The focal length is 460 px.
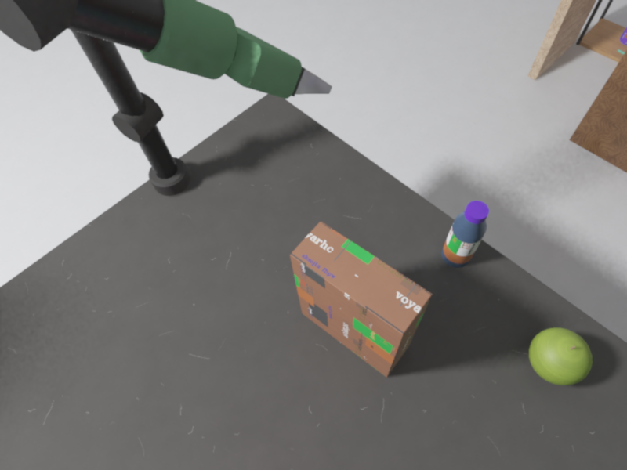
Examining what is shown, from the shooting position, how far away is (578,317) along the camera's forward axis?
69.0cm

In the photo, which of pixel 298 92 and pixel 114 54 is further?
pixel 114 54

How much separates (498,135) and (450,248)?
3.676 feet

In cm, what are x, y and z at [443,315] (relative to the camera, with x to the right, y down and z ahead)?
(19.7, 12.2, 70.2)

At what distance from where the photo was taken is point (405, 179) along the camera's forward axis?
1.586m

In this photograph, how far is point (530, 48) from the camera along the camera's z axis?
1873 millimetres

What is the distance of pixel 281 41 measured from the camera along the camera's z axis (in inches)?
77.69

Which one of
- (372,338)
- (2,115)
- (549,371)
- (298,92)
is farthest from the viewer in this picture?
(2,115)

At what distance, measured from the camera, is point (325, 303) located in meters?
0.591

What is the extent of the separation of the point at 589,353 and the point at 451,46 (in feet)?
5.294

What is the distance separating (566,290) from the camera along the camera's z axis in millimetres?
1360

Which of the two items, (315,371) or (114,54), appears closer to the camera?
(114,54)

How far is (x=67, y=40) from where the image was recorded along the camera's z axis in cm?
205.3

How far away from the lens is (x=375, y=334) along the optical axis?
548 millimetres

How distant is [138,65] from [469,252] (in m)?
1.751

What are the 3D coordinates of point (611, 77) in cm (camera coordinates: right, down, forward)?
(89.1, -47.2, 138.0)

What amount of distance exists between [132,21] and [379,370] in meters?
0.535

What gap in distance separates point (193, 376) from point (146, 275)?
192 millimetres

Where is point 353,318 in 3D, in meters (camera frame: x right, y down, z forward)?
(0.048, 0.101, 0.560)

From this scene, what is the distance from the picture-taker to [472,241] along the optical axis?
26.14 inches

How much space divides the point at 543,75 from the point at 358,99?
72.7cm

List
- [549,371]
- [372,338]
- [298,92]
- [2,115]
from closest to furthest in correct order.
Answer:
[298,92]
[372,338]
[549,371]
[2,115]
